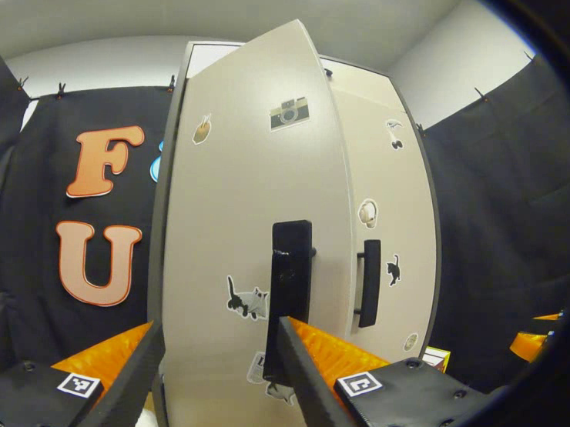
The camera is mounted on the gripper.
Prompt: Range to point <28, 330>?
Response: about 40.7 cm

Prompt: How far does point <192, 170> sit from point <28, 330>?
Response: about 94.2 cm

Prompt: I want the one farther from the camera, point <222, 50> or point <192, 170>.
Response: point <222, 50>

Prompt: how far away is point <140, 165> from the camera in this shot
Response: about 69.2 cm

